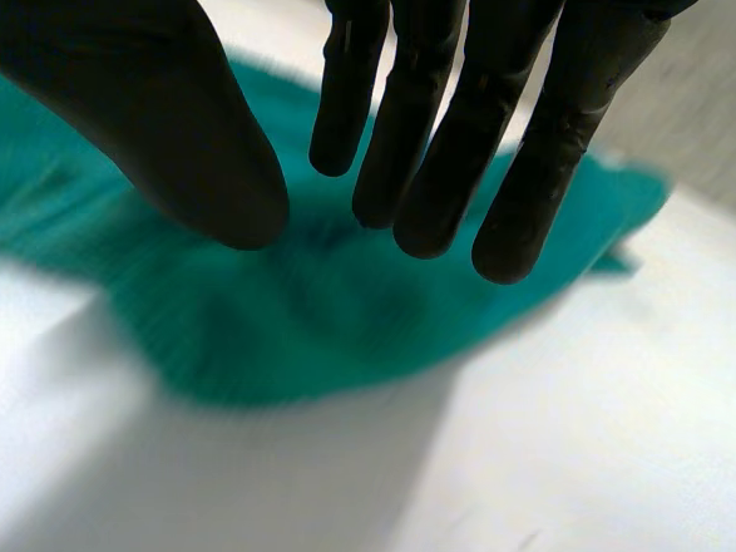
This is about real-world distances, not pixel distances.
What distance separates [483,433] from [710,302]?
0.27 metres

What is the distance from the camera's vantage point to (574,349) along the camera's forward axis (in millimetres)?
250

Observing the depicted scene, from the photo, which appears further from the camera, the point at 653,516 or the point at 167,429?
the point at 653,516

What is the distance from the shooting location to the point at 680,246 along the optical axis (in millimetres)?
429

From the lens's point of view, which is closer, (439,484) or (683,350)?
(439,484)

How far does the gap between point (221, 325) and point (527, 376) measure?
0.13m

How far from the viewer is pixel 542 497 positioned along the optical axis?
173 mm

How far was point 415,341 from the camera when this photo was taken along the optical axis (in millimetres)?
203

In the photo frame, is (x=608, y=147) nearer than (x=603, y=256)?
No

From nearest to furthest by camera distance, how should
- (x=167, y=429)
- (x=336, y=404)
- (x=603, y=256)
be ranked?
(x=167, y=429) < (x=336, y=404) < (x=603, y=256)

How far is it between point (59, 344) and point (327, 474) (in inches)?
3.55

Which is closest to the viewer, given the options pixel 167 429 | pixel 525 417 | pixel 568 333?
pixel 167 429

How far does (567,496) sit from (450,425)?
47 millimetres

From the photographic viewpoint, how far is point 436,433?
0.580ft

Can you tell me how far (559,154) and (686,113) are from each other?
591 millimetres

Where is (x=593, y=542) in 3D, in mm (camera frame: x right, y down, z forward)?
(76, 89, 168)

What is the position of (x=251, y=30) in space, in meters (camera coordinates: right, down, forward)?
(-0.107, -0.225, 0.446)

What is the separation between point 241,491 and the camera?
0.443ft

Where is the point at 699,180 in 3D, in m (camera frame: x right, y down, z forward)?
(0.403, -0.117, 0.608)

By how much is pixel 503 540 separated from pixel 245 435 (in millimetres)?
87

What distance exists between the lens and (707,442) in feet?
0.77

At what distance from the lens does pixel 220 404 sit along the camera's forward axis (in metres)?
0.15

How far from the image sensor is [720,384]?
0.28m
